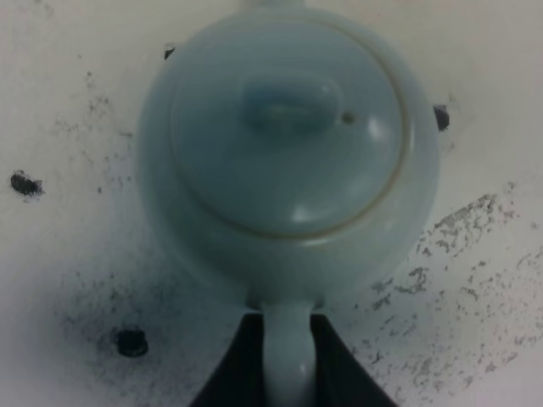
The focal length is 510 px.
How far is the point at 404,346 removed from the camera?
0.192 metres

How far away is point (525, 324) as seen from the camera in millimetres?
195

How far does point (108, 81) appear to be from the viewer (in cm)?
18.1

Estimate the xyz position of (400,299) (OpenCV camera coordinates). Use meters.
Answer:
(0.047, 0.036, 0.192)

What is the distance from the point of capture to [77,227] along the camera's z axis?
0.183 m

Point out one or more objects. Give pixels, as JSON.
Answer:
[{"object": "blue porcelain teapot", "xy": [288, 144]}]

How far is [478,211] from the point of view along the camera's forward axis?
0.193 metres

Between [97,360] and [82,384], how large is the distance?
10 millimetres

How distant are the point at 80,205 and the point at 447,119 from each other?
136 millimetres

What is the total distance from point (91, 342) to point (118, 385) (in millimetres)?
18

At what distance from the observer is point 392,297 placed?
7.54 inches

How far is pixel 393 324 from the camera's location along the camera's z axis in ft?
0.629

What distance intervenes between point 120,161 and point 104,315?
0.055m

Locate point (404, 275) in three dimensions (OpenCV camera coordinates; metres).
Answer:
(0.049, 0.027, 0.191)

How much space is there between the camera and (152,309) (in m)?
0.185
